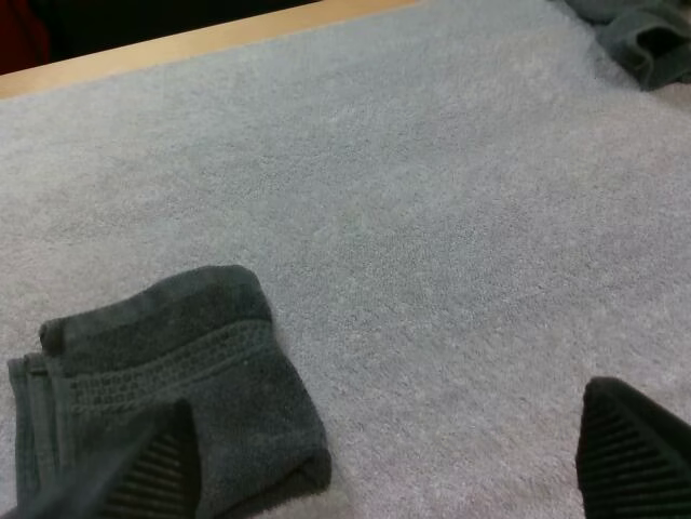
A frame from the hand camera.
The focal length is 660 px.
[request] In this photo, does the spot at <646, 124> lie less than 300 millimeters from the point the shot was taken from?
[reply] no
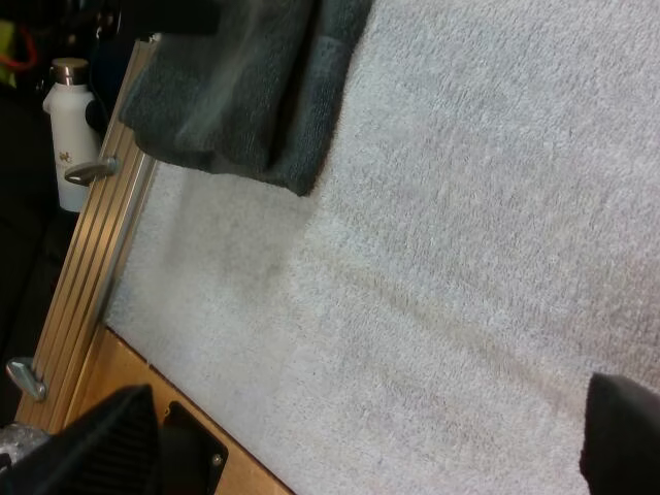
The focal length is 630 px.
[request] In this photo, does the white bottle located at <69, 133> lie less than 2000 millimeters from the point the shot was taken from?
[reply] yes
